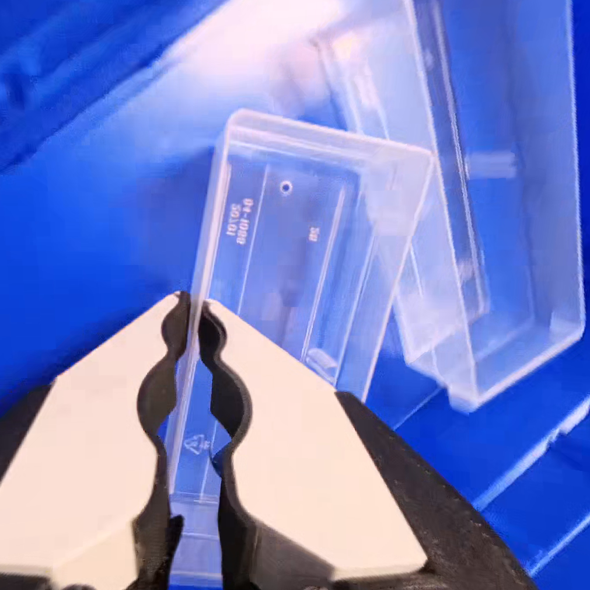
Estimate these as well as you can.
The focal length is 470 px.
Question: Depth to pixel (70, 313), please. Round it.
Answer: about 0.14 m

Question: What is the true 3D distance from pixel (373, 407) to pixel (320, 31)? Round it.
Answer: about 0.15 m

Question: Could you estimate how far pixel (139, 510) is from the camera? Round it.
Answer: about 0.06 m

Question: How far apart are pixel (70, 313) and pixel (517, 2) in real space, point to point? Round it.
Answer: about 0.17 m

Question: Along the viewing direction, how far away is pixel (69, 196)? Round it.
Answer: about 0.14 m

Question: Could you check which is nearer to the camera, pixel (320, 31) or pixel (373, 407)?
Answer: pixel (320, 31)

